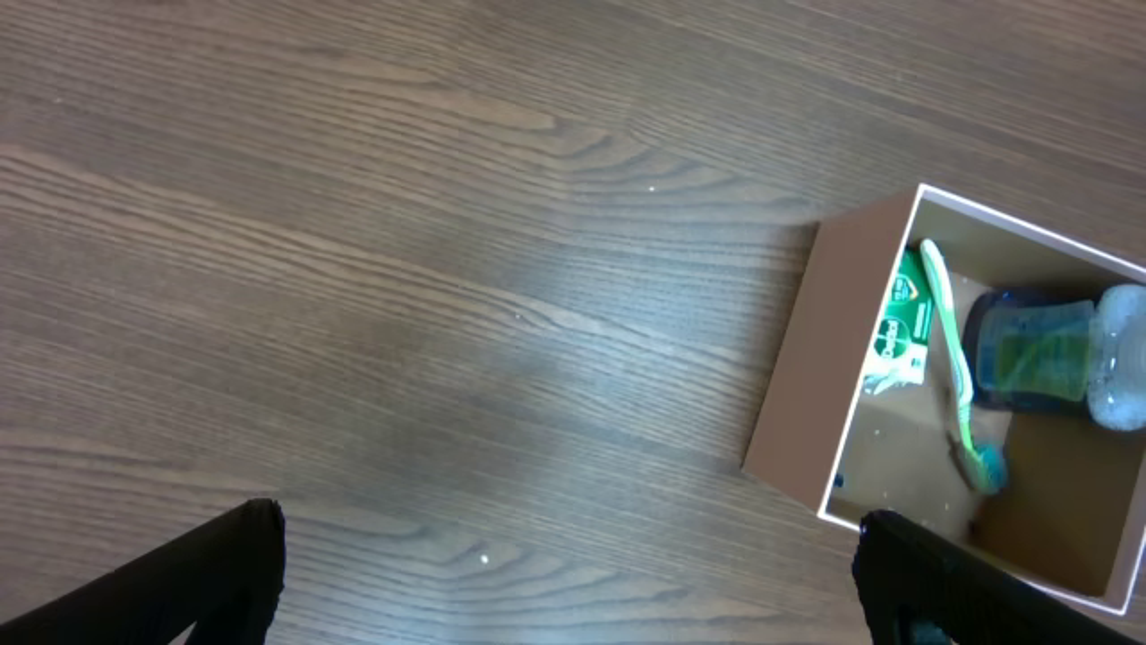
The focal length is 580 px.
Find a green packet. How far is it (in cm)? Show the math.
Position in the image: (897, 352)
Endpoints: (892, 385), (911, 250)
Span in pixels = sqrt((911 - 892)^2 + (385 - 250)^2) = 136 px
Actual span ≈ 9.0 cm
Depth = focal length * actual span / span in pixels = 580 * 9.0 / 136 = 38.4 cm
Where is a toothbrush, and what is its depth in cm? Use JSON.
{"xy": [985, 464], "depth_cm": 39.9}
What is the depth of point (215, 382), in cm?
36.7
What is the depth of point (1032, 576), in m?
0.353
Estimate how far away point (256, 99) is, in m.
0.375
